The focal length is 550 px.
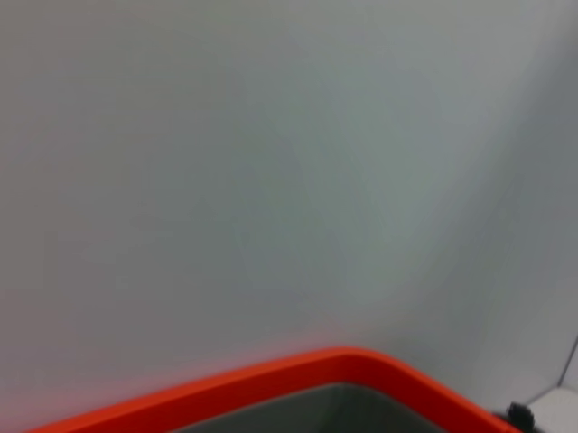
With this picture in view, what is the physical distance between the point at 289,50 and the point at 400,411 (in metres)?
0.251

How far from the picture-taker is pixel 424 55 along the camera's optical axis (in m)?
0.342

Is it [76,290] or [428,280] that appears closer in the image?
[76,290]

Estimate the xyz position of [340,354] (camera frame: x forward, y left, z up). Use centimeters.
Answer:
(38.2, -4.0, -9.3)

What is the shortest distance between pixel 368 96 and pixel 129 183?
0.499 feet

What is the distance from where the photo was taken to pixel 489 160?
439mm

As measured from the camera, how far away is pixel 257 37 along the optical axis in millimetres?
261

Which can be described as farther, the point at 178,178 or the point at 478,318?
the point at 478,318

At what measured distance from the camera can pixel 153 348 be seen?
0.293m

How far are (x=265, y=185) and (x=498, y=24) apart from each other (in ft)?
0.683

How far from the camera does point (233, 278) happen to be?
0.310 meters

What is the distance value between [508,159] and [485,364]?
24.5 centimetres

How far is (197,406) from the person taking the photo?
1.028ft

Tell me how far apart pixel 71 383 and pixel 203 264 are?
0.085 m

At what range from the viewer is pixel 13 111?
0.677 ft

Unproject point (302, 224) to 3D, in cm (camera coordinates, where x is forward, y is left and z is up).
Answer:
(33.0, -1.2, -0.2)

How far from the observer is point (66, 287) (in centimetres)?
24.8

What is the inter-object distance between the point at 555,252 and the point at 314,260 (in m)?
0.372

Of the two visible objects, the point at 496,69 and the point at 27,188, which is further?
the point at 496,69

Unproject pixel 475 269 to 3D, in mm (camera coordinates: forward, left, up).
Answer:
(494, -171, -44)

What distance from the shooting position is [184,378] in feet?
1.033

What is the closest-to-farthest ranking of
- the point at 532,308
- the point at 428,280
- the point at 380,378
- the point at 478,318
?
the point at 380,378 → the point at 428,280 → the point at 478,318 → the point at 532,308

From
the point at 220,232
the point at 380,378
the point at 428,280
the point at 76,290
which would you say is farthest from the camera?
the point at 428,280
